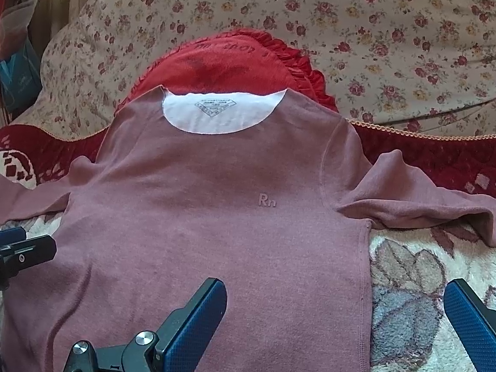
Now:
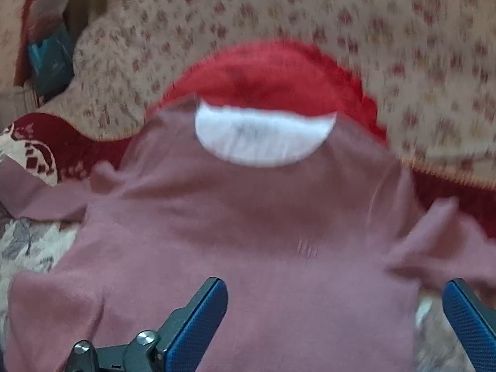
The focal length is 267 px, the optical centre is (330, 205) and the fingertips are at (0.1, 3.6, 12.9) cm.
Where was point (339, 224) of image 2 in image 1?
[295, 178]
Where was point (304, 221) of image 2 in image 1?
[264, 178]
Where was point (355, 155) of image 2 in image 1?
[305, 118]
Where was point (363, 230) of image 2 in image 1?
[317, 181]
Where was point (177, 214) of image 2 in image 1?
[152, 187]
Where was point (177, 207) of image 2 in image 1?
[152, 180]
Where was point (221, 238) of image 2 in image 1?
[193, 201]
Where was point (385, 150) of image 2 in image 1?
[333, 112]
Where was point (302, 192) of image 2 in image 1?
[260, 154]
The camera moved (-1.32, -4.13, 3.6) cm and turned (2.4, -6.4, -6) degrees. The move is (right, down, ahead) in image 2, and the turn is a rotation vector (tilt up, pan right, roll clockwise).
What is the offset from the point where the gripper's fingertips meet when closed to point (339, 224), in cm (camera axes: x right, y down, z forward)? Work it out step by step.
In image 1: (295, 178)
Lens distortion: small
Without the rotation = (295, 178) rotated by (-2.4, 6.4, 6) degrees = (327, 187)
Shift in y = 187 − 224 = -37 px
Pixels from centre = 187 − 205 = -18 px
Depth = (focal length × move down − pixels from centre × move ahead) ÷ shift = (267 × (-4.13) − (-18) × 3.6) ÷ (-37) = (-1102.71 − (-64.8)) ÷ (-37) = -1037.91 ÷ (-37) = 28.1 cm
Right of the camera = (x − centre x) × depth ÷ focal length = (339 − 330) × 28.1 ÷ 267 = 0.9 cm
Down from the camera = (y − centre y) × depth ÷ focal length = (224 − 205) × 28.1 ÷ 267 = 2.0 cm
Offset = (right, down, depth) − fingertips = (0.9, 2.0, 28.1) − (0.1, 3.6, 12.9) = (0.8, -1.6, 15.2) cm
Would the fingertips close on that exact spot? no
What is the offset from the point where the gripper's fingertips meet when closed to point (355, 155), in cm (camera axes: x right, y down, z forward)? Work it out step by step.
In image 1: (305, 118)
Lens distortion: too large to triangulate
Estimated depth ≈ 30.8 cm
Right of the camera = (x − centre x) × depth ÷ focal length = (355 − 330) × 30.8 ÷ 267 = 2.9 cm
Down from the camera = (y − centre y) × depth ÷ focal length = (155 − 205) × 30.8 ÷ 267 = -5.8 cm
Offset = (right, down, depth) − fingertips = (2.9, -5.8, 30.8) − (0.1, 3.6, 12.9) = (2.8, -9.4, 17.9) cm
Would the fingertips close on that exact spot? no
